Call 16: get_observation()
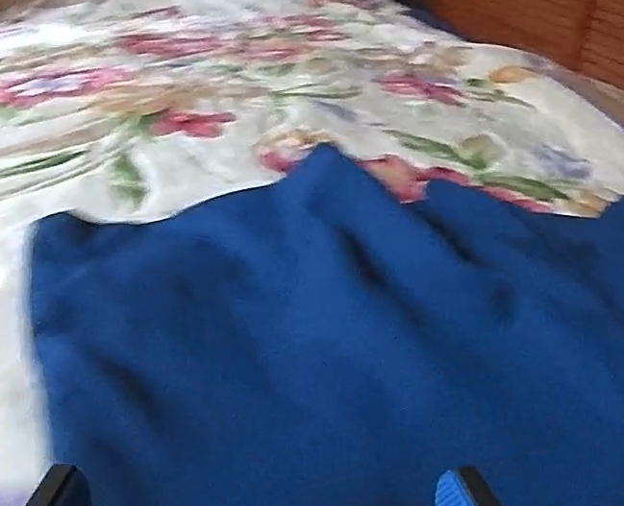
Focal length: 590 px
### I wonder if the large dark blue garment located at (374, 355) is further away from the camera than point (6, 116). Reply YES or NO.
NO

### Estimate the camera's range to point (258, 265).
32.1 cm

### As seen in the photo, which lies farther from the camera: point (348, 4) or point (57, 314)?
Point (348, 4)

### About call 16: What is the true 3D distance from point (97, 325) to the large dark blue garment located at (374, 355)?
12.7 cm

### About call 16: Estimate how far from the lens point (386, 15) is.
141.2 cm

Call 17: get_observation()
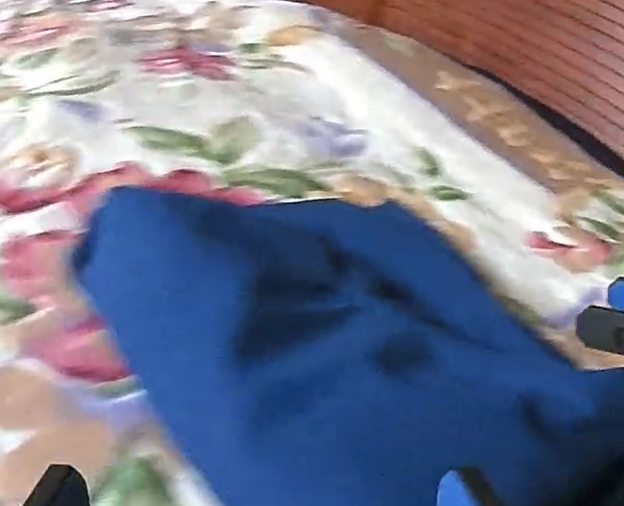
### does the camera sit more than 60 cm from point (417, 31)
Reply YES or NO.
YES

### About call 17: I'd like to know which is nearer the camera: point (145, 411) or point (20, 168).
Point (145, 411)

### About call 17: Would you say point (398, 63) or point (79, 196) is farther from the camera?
Point (398, 63)

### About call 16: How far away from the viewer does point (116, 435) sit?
20.2 cm

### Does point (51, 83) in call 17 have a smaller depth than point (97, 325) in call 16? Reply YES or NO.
NO

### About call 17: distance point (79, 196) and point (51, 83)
26.3 cm

